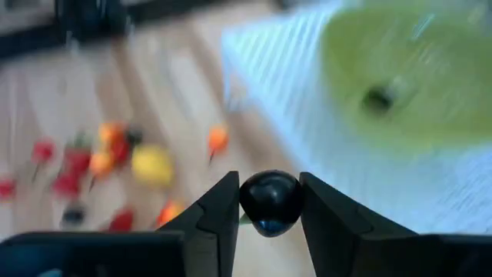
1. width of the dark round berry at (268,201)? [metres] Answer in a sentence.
I'd estimate 0.024 m.
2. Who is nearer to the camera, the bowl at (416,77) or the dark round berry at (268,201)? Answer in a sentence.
The dark round berry is closest.
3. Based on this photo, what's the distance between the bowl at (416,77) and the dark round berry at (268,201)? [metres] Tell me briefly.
Roughly 0.227 m in a straight line.
